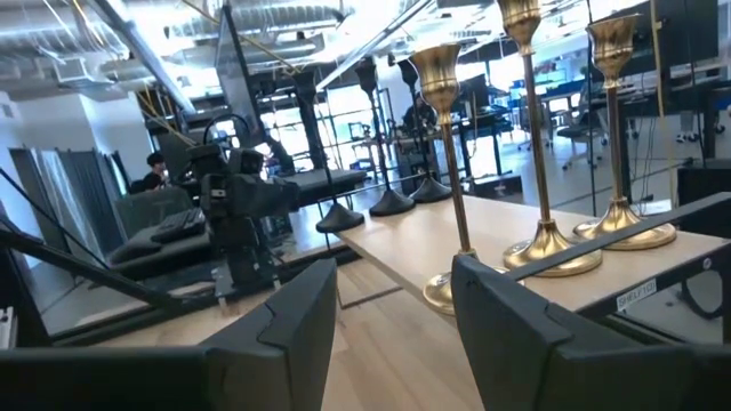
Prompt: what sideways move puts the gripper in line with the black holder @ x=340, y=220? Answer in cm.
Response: 4.0 cm left.

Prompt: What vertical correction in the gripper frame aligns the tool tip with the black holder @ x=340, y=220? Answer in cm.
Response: 13.8 cm down.

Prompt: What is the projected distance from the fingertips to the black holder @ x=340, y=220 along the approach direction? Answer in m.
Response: 0.362 m.

